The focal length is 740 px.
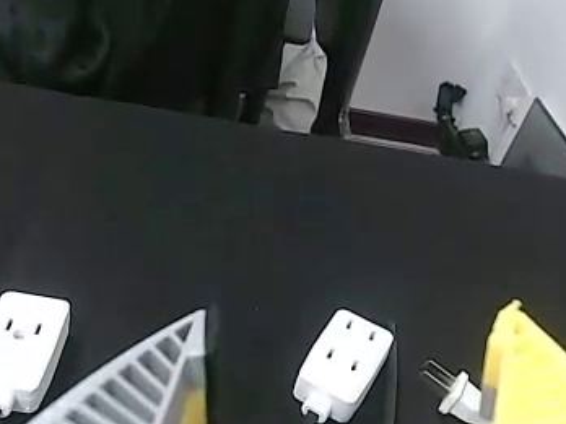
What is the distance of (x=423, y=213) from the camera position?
459 millimetres

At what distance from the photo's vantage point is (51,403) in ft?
0.98

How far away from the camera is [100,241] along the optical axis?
0.37 m

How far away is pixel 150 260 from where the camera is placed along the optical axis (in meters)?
0.37

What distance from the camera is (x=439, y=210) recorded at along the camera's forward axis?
0.47 metres

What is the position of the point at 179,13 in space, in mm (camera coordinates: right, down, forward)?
(-87, -168, 621)

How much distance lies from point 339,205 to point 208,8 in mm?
277

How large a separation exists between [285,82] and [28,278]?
63.3 cm

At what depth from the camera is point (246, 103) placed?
2.683 feet

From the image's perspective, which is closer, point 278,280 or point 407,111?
point 278,280

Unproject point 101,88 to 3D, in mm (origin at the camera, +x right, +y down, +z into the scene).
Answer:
(-158, -108, 637)

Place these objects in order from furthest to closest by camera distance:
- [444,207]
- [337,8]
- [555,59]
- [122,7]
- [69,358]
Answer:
[337,8] → [555,59] → [122,7] → [444,207] → [69,358]

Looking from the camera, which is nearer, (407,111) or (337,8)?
(337,8)

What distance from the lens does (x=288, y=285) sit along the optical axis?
1.251ft

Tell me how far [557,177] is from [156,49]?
0.34 metres

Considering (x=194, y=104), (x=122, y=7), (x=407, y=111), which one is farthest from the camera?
(x=407, y=111)

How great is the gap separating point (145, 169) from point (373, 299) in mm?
151

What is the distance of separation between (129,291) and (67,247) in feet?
0.14

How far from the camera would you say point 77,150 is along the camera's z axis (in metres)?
0.43

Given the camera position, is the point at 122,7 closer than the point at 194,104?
Yes

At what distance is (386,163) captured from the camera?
0.49 metres

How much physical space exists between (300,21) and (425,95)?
804 mm

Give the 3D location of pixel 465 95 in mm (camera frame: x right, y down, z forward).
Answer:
(381, -244, 1552)
